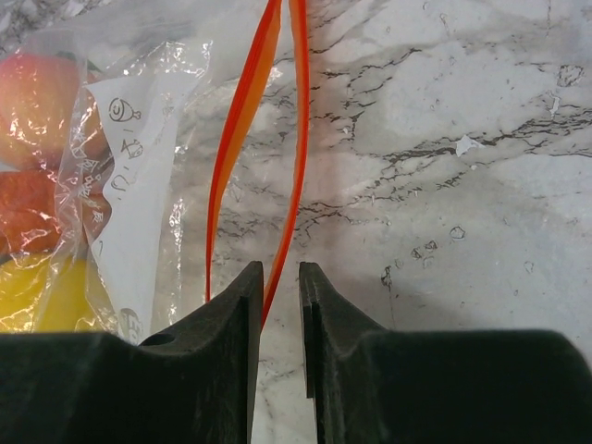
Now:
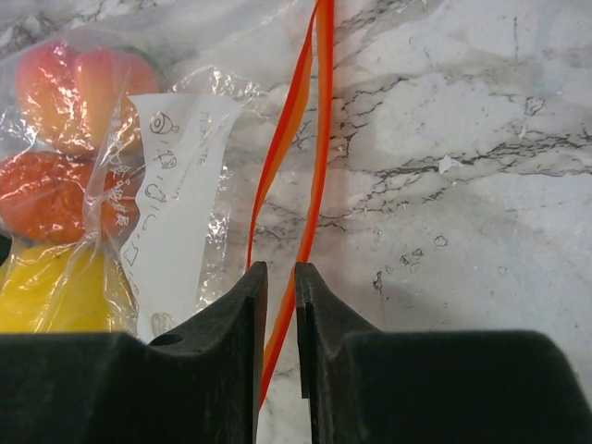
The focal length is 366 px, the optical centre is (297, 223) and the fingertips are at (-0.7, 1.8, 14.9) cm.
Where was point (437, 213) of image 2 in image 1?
[453, 201]
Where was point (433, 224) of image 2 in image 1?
[449, 213]
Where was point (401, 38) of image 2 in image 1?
[414, 4]
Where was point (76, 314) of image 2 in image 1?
[63, 319]
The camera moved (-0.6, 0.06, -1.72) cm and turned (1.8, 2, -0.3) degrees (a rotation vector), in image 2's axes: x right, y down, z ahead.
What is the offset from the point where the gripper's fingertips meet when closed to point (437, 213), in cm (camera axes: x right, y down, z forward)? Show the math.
Match in image 1: (453, 201)
Lens distortion: small
Without the rotation = (453, 201) rotated by (-1.8, -2, 0.3) degrees = (438, 214)
Parallax in x = 438 − 437 = 1 px, too small to triangulate
Depth by eye ≈ 17.4 cm
Right of the camera = (x − centre x) × depth ÷ focal length = (437 − 297) × 17.4 ÷ 366 = 6.7 cm
Down from the camera = (y − centre y) × depth ÷ focal length = (213 − 223) × 17.4 ÷ 366 = -0.5 cm
Offset = (right, down, depth) − fingertips = (6.7, -0.5, 17.4) − (-0.7, 1.8, 14.9) = (7.4, -2.3, 2.5) cm
Between the fingers? no
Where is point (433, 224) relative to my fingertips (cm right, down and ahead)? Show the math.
Match in image 1: (449, 213)
Lens distortion: small
Without the rotation = (449, 213) rotated by (-1.8, -2, 0.3) degrees = (434, 225)
Parallax in x = 434 − 433 = 1 px, too small to triangulate
Depth by eye ≈ 17.4 cm
Right of the camera = (x − centre x) × depth ÷ focal length = (433 − 297) × 17.4 ÷ 366 = 6.5 cm
Down from the camera = (y − centre y) × depth ÷ focal length = (224 − 223) × 17.4 ÷ 366 = 0.0 cm
Offset = (right, down, depth) − fingertips = (6.5, 0.0, 17.4) − (-0.7, 1.8, 14.9) = (7.2, -1.8, 2.5) cm
Between the fingers? no
